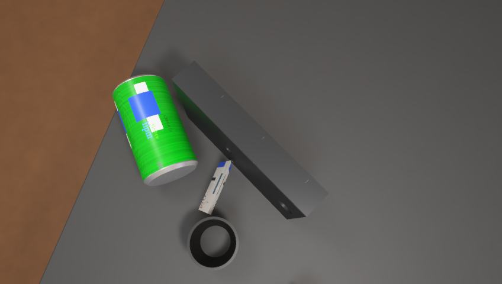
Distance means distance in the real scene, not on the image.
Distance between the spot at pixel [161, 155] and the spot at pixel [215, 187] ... 73 mm
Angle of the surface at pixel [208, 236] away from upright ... 90°
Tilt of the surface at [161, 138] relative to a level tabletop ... 11°
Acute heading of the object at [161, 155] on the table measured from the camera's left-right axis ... 66°
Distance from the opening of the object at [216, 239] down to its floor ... 43 mm
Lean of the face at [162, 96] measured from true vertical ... 41°
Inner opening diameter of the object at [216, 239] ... 50 mm
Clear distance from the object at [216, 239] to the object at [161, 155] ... 61 mm
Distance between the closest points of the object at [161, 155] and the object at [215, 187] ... 27 mm
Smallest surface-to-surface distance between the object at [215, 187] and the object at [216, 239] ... 4 mm
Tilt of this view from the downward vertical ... 15°
